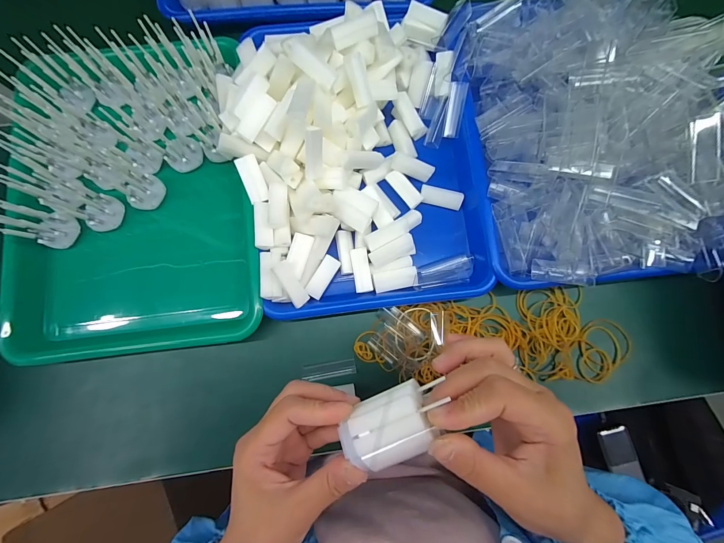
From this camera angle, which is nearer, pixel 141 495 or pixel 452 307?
pixel 452 307

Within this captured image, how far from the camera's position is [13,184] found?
294 millimetres

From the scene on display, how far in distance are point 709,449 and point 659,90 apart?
611 millimetres

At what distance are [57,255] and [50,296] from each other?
4.3 cm

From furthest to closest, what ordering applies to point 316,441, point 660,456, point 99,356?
point 660,456 > point 99,356 > point 316,441

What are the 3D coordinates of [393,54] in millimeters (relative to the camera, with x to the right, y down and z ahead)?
(32, -219, 323)

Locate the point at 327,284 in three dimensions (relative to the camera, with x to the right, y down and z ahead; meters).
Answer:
(-0.035, 0.013, 0.326)

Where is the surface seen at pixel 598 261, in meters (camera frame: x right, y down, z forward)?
(0.228, -0.010, 0.308)

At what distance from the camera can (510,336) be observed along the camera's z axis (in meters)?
0.331

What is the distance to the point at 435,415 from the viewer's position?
0.585 feet

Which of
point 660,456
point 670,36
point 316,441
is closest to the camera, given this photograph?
point 316,441

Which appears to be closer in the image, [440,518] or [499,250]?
[440,518]

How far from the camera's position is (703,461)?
0.533 m

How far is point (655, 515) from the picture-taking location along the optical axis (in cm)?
22.7

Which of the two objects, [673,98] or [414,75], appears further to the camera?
[414,75]

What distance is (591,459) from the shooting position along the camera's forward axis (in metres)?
0.518

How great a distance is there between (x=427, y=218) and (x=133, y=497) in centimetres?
58.4

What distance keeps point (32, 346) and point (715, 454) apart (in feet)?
3.140

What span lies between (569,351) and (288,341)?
0.292 m

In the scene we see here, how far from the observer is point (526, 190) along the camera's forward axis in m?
0.322

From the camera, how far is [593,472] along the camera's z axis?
10.90 inches

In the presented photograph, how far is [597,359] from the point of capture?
33.5 cm

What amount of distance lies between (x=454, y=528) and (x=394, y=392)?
15.6 centimetres
